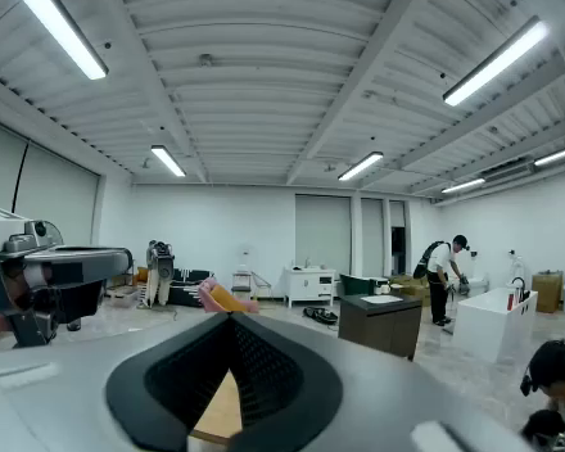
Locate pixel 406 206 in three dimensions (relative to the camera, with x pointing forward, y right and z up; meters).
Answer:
(5.575, 3.700, 0.567)

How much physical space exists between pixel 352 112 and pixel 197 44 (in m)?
1.91

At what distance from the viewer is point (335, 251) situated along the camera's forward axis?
5.04 meters

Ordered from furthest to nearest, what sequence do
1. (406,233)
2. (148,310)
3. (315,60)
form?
(406,233)
(148,310)
(315,60)

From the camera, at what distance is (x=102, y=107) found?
4.939 feet

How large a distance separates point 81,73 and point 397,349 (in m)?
4.31

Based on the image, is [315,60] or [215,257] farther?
[215,257]

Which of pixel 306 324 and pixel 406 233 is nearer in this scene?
pixel 306 324

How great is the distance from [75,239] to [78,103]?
2617 mm

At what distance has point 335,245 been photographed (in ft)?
16.56

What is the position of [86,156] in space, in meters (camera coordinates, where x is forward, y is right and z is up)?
(2.240, -3.402, 1.298)

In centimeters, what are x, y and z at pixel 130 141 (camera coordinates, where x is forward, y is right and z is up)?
(242.5, -244.4, 143.7)

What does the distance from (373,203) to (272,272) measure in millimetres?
3394

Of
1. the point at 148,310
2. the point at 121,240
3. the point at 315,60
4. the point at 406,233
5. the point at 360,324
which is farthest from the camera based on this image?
the point at 406,233

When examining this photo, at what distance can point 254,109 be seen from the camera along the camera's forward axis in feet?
7.03

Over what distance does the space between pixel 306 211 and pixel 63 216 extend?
5.26 m

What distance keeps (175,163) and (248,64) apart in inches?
74.61

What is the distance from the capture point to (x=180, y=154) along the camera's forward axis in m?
3.09

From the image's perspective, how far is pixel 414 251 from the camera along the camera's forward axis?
17.708 ft

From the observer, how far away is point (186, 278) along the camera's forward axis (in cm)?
399.5

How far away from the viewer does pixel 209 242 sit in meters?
4.25

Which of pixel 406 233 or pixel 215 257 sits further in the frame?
pixel 406 233

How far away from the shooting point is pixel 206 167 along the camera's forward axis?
3.78m
